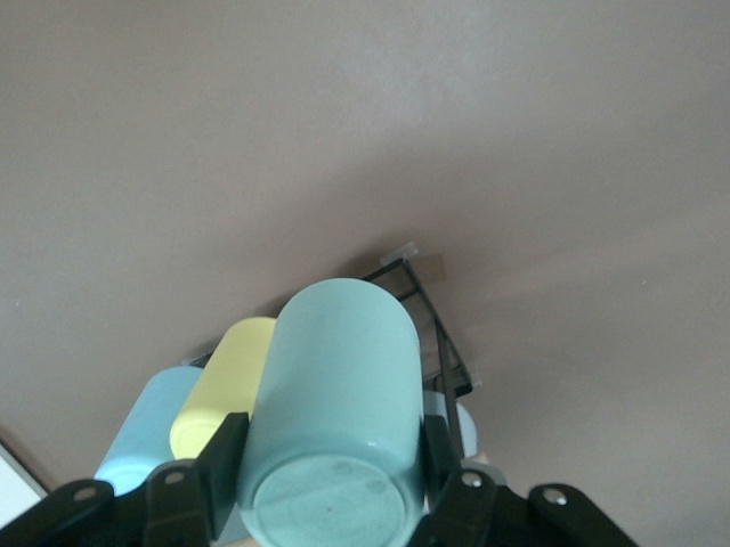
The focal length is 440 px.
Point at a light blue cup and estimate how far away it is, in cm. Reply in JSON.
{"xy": [331, 478], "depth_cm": 12.2}
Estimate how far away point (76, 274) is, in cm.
38.7
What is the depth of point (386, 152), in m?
0.333
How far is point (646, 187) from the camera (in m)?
0.327
